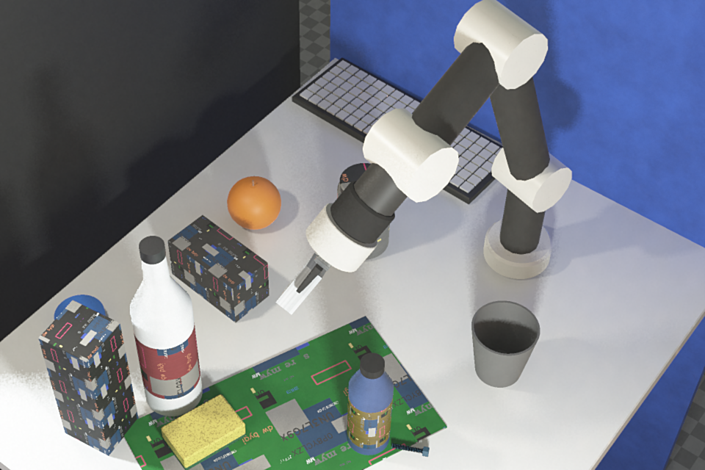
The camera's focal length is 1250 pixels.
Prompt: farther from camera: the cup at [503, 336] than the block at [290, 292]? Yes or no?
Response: Yes

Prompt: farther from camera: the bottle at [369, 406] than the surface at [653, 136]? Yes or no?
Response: No

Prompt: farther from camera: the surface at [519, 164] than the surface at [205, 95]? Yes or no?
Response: No

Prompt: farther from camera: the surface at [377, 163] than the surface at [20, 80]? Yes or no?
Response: No

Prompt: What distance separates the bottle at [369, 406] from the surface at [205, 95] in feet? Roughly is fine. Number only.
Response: 2

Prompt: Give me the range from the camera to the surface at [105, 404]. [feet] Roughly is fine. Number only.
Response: 5

